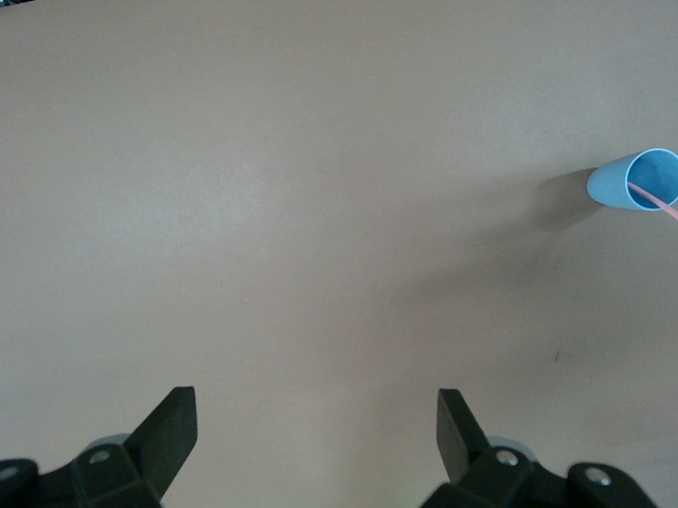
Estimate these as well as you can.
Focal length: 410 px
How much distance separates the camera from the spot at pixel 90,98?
It's about 59.9 centimetres away.

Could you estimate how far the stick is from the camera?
Roughly 51.9 centimetres.

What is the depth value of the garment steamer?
I'd need a view that shows the garment steamer, and this one doesn't.

